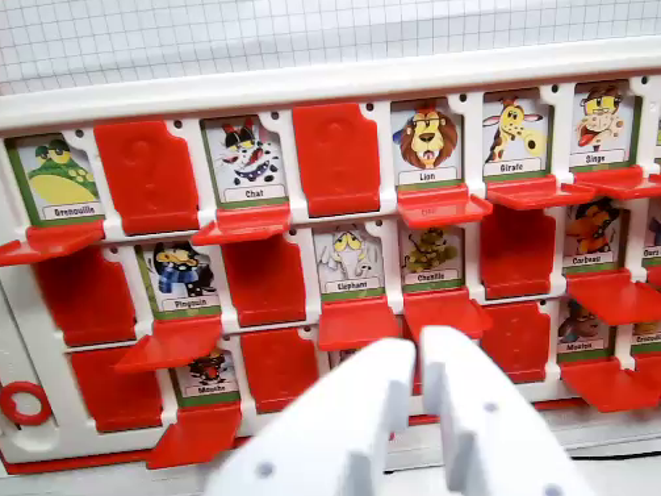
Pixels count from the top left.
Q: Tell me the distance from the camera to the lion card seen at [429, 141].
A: 6.4 inches
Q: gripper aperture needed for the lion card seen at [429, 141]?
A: 1.0 inches
